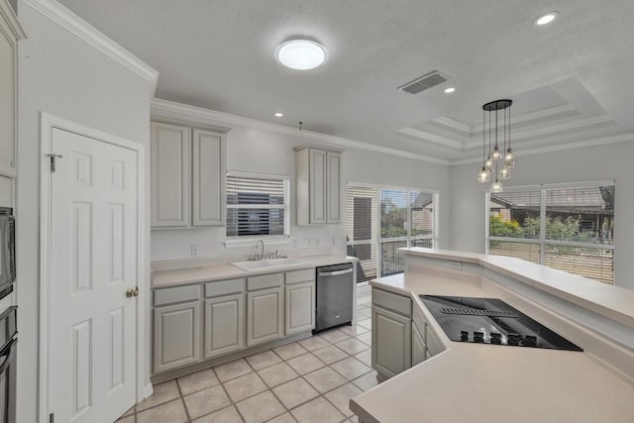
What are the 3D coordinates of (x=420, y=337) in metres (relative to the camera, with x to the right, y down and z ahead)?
(0.73, 0.88, 2.02)

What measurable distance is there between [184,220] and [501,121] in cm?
475

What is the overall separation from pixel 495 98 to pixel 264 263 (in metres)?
3.20

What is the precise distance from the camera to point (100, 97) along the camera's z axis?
6.64ft

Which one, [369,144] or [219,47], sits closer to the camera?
[219,47]

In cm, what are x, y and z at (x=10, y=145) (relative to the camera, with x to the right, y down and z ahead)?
(-154, -33, 144)

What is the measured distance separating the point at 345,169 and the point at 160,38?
10.4 ft

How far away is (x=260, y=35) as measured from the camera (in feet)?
6.51

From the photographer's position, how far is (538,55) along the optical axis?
2.17 m

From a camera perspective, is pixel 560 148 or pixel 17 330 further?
pixel 560 148

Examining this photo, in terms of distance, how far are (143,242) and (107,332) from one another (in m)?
0.69

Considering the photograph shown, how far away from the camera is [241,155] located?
145 inches

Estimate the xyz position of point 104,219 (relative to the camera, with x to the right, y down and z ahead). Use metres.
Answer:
(-1.52, 0.06, 2.05)

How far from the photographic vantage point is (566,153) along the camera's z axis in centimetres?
484

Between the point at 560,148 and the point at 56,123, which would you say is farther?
the point at 560,148

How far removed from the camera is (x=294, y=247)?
4.15m

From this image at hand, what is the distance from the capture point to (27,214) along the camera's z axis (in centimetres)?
159

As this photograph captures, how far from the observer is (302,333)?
355 centimetres

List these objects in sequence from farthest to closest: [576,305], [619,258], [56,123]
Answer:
[619,258], [56,123], [576,305]

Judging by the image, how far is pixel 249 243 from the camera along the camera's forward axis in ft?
12.3

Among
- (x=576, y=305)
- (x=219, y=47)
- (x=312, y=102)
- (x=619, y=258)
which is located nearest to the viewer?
(x=576, y=305)

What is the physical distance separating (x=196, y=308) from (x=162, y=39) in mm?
2258

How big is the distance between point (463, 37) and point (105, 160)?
2634mm
